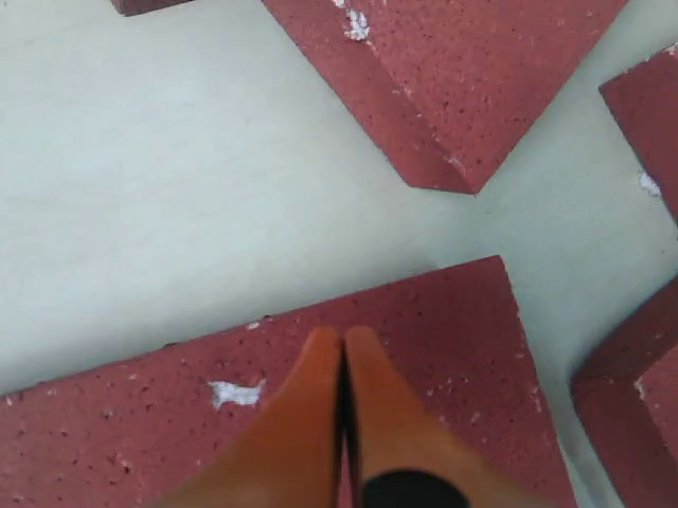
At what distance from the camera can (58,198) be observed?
210mm

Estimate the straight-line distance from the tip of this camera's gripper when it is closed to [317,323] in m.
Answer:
0.064

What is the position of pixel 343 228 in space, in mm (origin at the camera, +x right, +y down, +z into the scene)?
(3, -1, 245)

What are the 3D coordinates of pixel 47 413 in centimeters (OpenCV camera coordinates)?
(-8.3, 5.3, 15.2)

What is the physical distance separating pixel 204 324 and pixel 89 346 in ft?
0.143

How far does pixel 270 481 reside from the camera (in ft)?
0.206

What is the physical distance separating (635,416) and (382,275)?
123 mm

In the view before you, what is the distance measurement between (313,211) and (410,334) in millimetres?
78

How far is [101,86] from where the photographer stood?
22.4 cm

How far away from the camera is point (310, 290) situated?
0.235 m

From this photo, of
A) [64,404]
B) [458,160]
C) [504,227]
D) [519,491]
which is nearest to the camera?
[519,491]

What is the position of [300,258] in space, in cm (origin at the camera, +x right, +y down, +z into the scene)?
(-1.6, 1.3, 23.6)

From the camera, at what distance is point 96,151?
0.218 m

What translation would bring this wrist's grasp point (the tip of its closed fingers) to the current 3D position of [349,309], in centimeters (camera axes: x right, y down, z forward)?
(0.3, -0.3, 6.9)

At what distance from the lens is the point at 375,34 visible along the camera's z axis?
195mm

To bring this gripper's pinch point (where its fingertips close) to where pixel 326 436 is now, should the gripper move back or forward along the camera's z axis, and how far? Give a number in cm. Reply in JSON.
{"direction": "back", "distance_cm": 4.5}

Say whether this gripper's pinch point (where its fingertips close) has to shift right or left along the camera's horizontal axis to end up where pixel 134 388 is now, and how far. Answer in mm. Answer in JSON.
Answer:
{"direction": "left", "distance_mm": 63}

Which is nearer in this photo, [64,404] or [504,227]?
[64,404]

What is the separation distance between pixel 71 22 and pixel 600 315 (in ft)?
0.958

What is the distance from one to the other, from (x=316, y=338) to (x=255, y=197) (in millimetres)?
136

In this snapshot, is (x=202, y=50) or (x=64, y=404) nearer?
(x=64, y=404)

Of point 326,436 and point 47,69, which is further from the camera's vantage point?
point 47,69

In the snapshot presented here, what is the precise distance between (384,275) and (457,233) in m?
0.047

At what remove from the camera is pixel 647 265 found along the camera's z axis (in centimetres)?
29.6

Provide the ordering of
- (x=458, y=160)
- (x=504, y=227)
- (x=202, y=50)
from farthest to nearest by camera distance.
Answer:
(x=504, y=227)
(x=202, y=50)
(x=458, y=160)

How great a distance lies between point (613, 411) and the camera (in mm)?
238

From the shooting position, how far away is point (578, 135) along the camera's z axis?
0.301 meters
